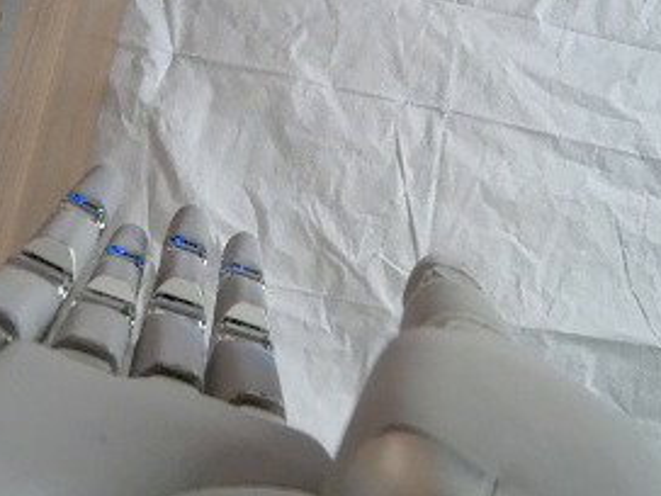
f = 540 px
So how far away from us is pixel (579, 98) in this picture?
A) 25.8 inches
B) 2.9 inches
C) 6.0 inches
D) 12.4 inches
A) 25.8 inches
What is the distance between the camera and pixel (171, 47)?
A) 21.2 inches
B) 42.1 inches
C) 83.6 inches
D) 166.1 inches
A) 21.2 inches
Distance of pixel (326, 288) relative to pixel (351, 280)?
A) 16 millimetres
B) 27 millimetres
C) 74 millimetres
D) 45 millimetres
B) 27 millimetres
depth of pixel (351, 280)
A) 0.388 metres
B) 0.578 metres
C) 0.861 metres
B) 0.578 metres
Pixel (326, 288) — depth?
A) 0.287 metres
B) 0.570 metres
B) 0.570 metres
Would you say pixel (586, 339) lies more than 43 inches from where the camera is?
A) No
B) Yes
A) No
